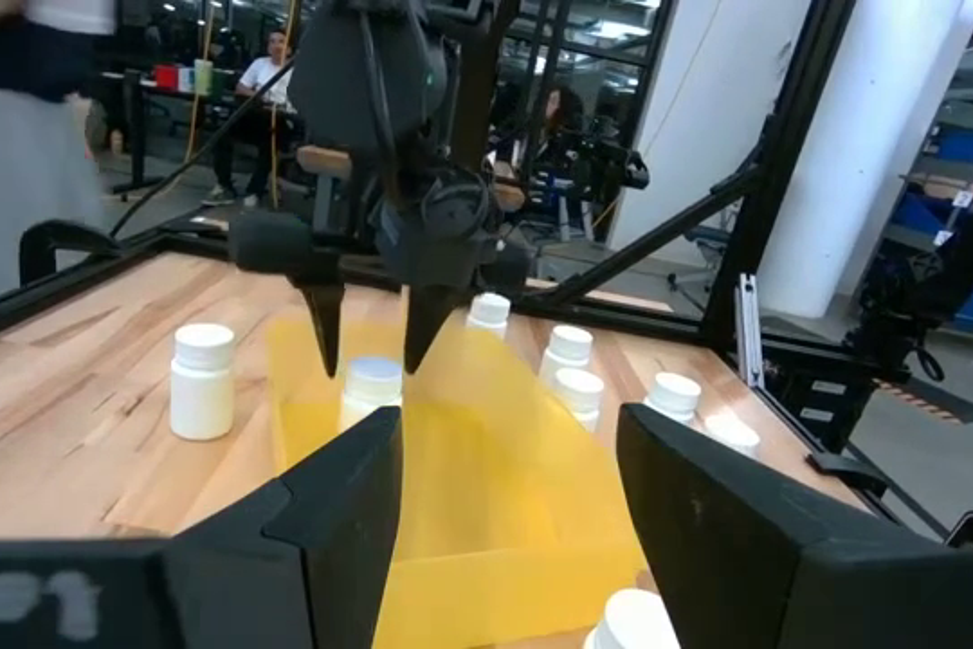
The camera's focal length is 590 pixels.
**Question:** Which vertical edge of the frame is not the closest one to the bottle at (204, 341), right or left?
**Answer:** Right.

**Question:** Nudging the bottle at (204, 341) sideways with fingers on its right side in the camera's view: toward the gripper or away from the gripper?
**Answer:** Away from the gripper.

